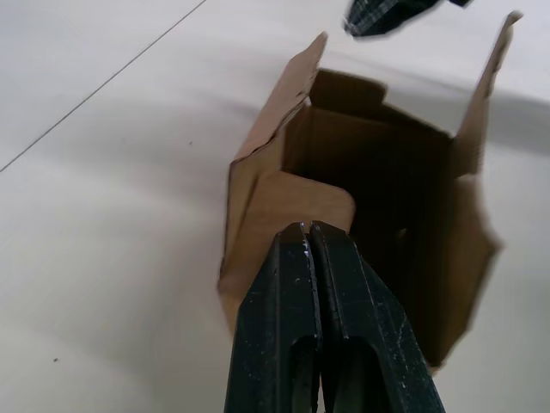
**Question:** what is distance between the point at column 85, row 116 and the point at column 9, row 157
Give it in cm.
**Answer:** 4.8 cm.

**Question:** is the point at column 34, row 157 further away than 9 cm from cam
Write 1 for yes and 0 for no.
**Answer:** 1

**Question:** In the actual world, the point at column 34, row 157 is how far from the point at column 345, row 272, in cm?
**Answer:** 19.7 cm.

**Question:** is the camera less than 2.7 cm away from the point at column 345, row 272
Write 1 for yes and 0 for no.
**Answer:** 0

